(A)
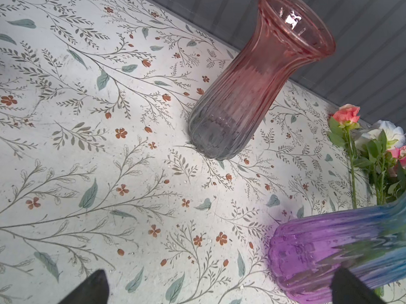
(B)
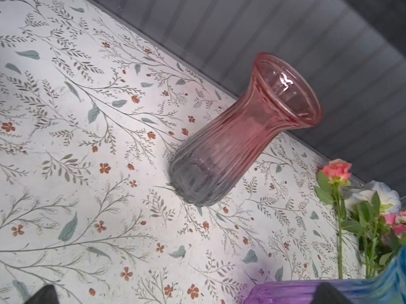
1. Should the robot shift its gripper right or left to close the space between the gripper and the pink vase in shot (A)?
right
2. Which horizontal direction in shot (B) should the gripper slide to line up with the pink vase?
right
